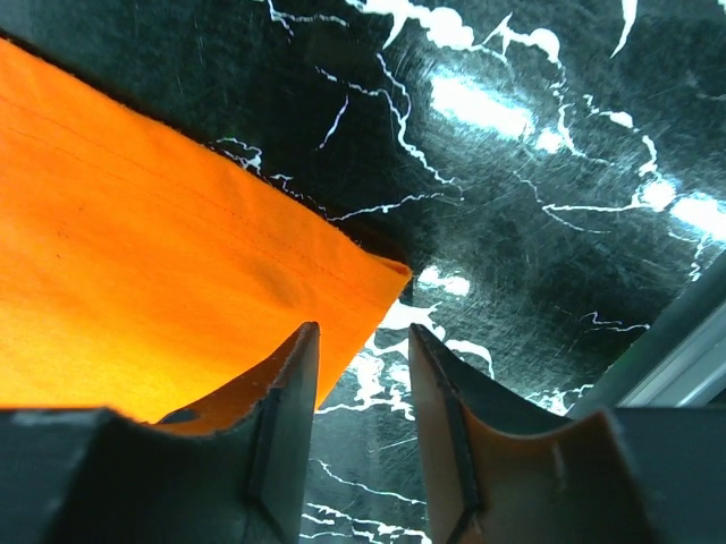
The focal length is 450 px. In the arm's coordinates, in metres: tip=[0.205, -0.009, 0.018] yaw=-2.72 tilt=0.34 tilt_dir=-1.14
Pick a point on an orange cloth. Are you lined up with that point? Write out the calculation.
Orange cloth: pixel (160, 269)
Where the gripper would land: (362, 323)
Gap right in the picture ≈ -0.066 m
Gap up in the picture ≈ 0.022 m
Picture right, in the arm's axes = (cos(yaw), sin(yaw)) = (cos(-2.72), sin(-2.72)) = (-0.912, -0.409)
Picture up, in the arm's axes = (-sin(yaw), cos(yaw)) = (0.409, -0.912)
Move = gap right × picture right + gap up × picture up = -0.066 × (-0.912, -0.409) + 0.022 × (0.409, -0.912) = (0.069, 0.007) m
Goal = tip + move = (0.205, -0.009) + (0.069, 0.007) = (0.274, -0.002) m
Length of the move = √(0.069² + 0.007²) = 0.069 m
Lined up (within 0.02 m)? 0.069 ≥ 0.02, so no
